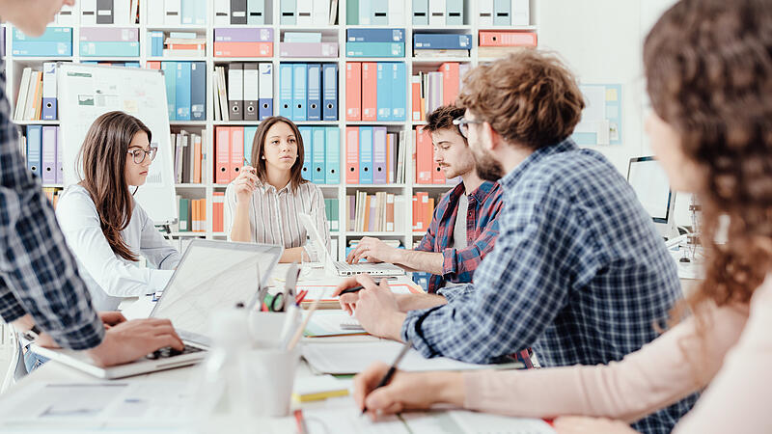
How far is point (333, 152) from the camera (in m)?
3.57
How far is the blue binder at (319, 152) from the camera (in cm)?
355.3
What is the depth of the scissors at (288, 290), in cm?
107.0
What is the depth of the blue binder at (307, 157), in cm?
354.7
